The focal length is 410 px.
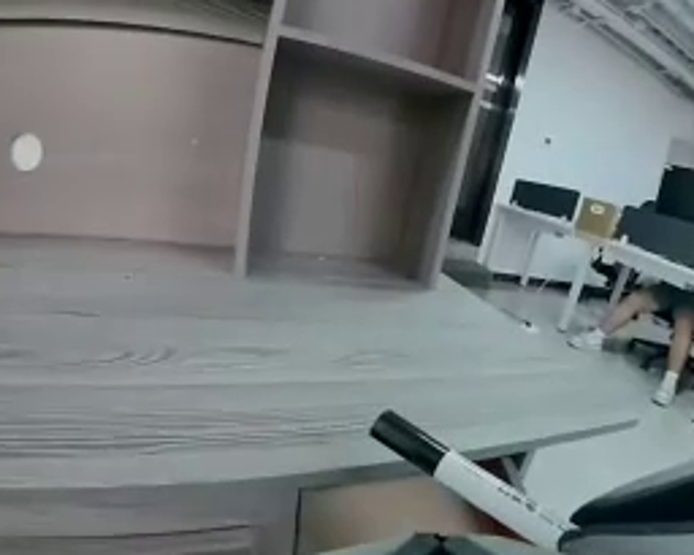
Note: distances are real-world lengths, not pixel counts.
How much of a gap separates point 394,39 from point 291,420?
547 mm

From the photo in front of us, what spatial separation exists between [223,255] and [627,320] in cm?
269.1

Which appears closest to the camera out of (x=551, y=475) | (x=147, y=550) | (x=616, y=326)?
(x=147, y=550)

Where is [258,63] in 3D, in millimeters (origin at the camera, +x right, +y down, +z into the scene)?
(-122, -282, 532)

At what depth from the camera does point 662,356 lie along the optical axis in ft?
7.432

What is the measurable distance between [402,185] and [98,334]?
466 mm

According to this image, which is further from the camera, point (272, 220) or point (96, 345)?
point (272, 220)

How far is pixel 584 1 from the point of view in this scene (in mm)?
3021

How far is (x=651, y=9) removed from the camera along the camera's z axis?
2.836 m

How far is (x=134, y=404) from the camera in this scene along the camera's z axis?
0.233 m

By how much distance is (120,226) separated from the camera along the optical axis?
1.835 feet

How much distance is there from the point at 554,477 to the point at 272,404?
130.1 cm

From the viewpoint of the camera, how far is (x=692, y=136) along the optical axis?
154.45 inches

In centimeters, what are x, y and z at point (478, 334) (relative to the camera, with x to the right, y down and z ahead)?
(14.1, 6.0, 42.2)

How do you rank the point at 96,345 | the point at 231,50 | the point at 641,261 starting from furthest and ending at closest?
1. the point at 641,261
2. the point at 231,50
3. the point at 96,345

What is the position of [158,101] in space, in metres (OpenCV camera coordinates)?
(-0.248, -0.229, 0.521)

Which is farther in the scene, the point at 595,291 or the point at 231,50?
the point at 595,291

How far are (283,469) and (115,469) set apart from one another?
8.4cm

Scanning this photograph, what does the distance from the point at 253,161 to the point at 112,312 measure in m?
0.211

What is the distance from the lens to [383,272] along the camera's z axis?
600 mm

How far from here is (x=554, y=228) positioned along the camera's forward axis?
2.937m

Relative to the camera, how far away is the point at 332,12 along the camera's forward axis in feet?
1.750

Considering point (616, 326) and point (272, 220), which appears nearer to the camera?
point (272, 220)
